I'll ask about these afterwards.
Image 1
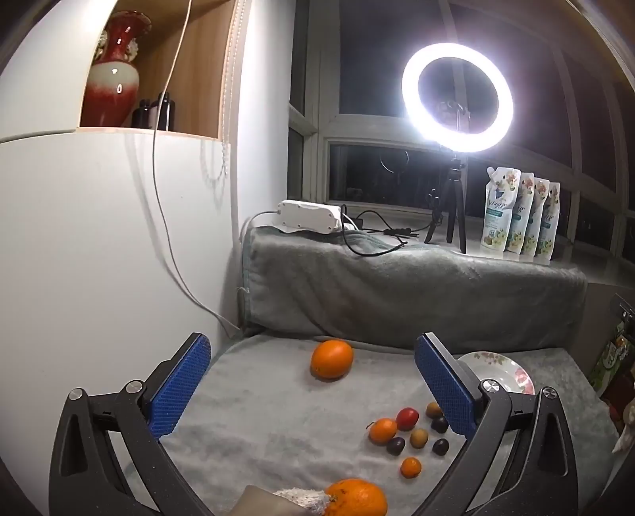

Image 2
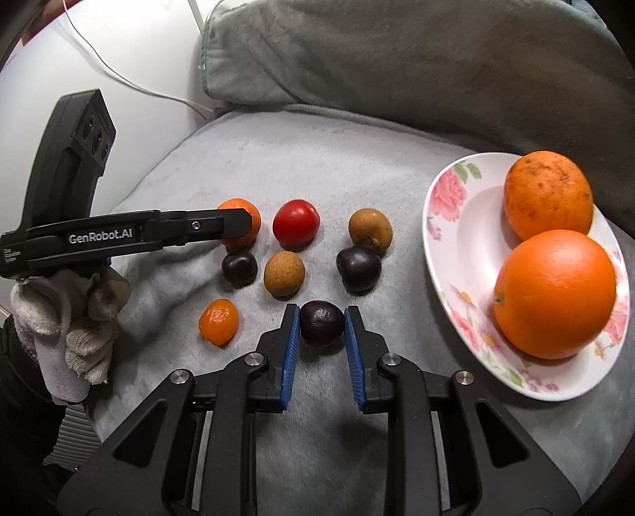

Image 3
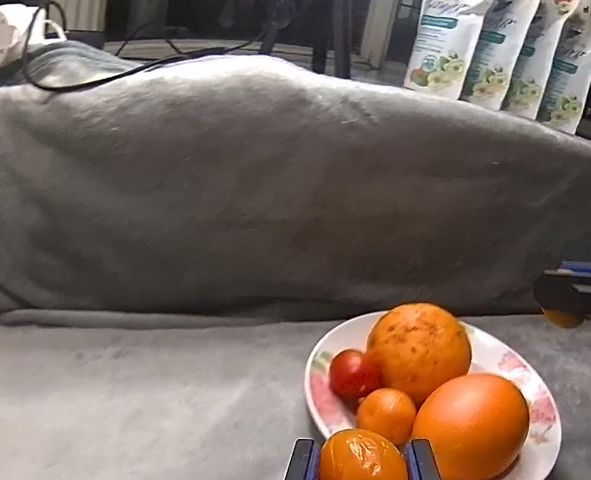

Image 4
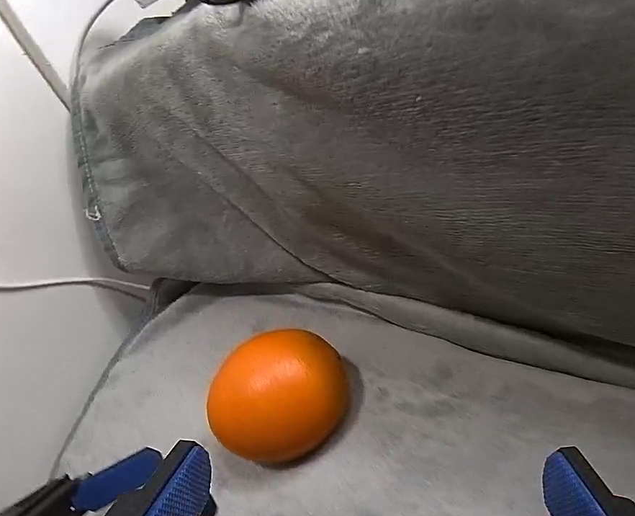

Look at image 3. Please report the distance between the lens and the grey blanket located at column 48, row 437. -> 0.235 metres
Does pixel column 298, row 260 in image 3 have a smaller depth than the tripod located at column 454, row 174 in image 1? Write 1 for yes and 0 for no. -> 1
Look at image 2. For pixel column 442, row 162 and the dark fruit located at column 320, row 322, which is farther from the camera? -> pixel column 442, row 162
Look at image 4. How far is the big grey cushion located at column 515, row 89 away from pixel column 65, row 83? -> 0.343 metres
